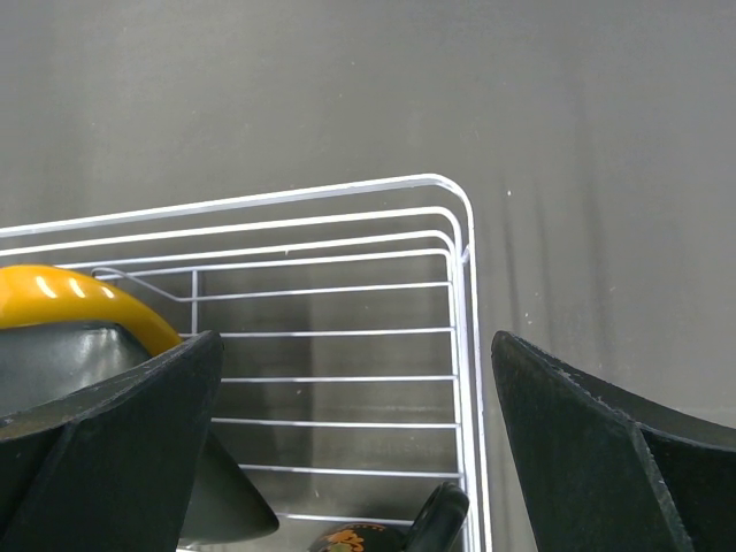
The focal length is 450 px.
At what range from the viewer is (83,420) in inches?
3.02

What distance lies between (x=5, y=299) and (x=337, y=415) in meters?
0.22

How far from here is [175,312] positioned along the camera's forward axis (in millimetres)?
368

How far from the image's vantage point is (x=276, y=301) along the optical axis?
1.132 ft

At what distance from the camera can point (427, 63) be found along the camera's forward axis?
0.34 meters

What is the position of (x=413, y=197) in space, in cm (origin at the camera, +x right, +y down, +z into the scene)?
(3.3, -6.0, 32.7)

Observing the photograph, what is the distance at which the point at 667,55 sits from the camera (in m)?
0.29

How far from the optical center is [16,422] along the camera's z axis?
0.250 feet

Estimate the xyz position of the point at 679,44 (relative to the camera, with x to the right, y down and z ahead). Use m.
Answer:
(0.204, -0.154, 0.292)

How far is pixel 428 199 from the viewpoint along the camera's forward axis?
1.061ft

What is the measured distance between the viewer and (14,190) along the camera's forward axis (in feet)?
1.44

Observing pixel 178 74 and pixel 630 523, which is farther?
pixel 178 74

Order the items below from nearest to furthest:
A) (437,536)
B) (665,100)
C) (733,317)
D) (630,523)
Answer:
(630,523) → (437,536) → (733,317) → (665,100)

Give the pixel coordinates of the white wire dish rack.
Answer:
[460,230]

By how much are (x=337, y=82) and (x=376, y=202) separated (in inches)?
4.21

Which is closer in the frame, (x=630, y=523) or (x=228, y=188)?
(x=630, y=523)

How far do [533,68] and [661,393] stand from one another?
231mm

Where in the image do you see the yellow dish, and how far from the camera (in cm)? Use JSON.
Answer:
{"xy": [69, 293], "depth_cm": 25.8}

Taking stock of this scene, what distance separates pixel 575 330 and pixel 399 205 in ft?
0.48
